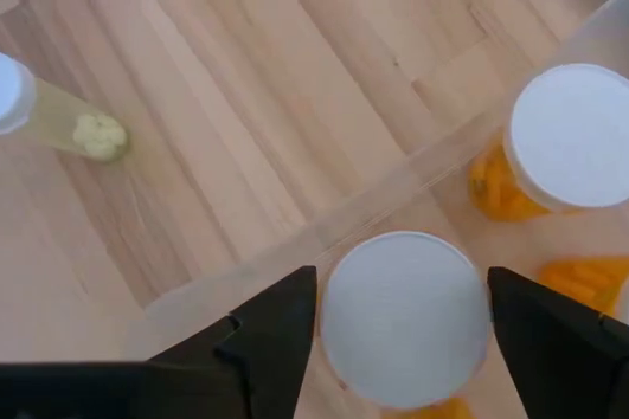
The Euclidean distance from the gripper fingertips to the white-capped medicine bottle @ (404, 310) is 9 millimeters.
